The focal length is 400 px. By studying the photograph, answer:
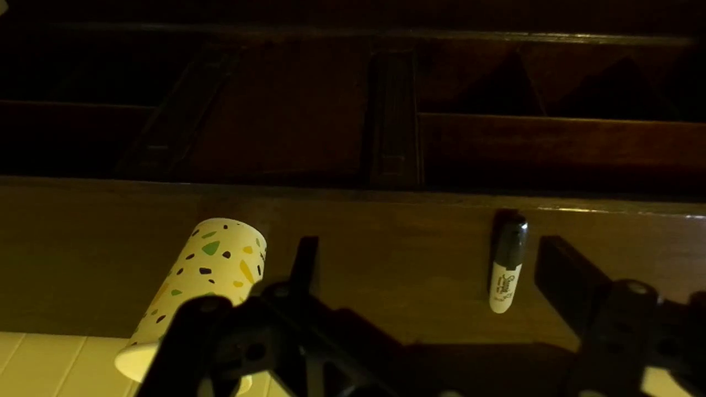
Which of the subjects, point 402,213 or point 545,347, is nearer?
point 545,347

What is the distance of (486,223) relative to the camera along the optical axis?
0.298 metres

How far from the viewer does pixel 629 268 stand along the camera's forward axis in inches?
13.01

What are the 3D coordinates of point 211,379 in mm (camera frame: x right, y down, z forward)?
(-30, 38, 85)

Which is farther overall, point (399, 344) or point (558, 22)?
point (558, 22)

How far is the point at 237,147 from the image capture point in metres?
0.337

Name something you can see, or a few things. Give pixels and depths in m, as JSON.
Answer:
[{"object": "cup", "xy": [193, 281], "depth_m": 0.273}, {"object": "sharpie", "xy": [507, 265], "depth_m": 0.310}]

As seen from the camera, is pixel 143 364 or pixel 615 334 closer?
pixel 615 334

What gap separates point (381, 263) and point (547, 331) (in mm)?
210

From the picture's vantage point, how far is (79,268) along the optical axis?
385 millimetres

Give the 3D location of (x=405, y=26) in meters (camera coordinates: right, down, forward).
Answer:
(0.058, -0.199, 0.463)

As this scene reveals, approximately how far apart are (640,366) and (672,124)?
0.378m

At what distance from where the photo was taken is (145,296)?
42.1 cm

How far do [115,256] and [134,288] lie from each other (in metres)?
0.056

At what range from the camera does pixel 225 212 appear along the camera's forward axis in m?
0.311

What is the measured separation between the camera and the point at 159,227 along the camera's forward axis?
1.088 ft

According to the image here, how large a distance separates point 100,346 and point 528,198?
0.531 m

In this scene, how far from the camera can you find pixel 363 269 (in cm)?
35.7
